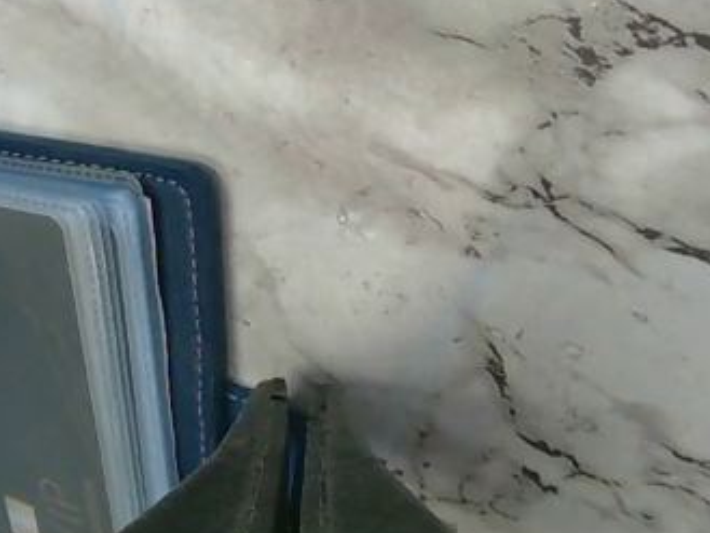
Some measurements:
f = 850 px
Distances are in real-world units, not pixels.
Calculate the distance from the spot at pixel (572, 106) to the spot at pixel (657, 59).
1.2 cm
Distance of the spot at pixel (551, 119) from the lens?
11.7 cm
Which is nearer to us in this shot, the spot at pixel (78, 527) or the spot at pixel (657, 59)?
The spot at pixel (657, 59)
How far is the spot at pixel (572, 106) from me, looking through this camera?
11.5 cm
Depth to the spot at pixel (195, 424), please.
15.9 cm
Identify whichever of the spot at pixel (657, 432) and the spot at pixel (195, 383) lies farther from the camera.
The spot at pixel (195, 383)
distance the spot at pixel (195, 424) and the spot at pixel (195, 383)
0.9 cm
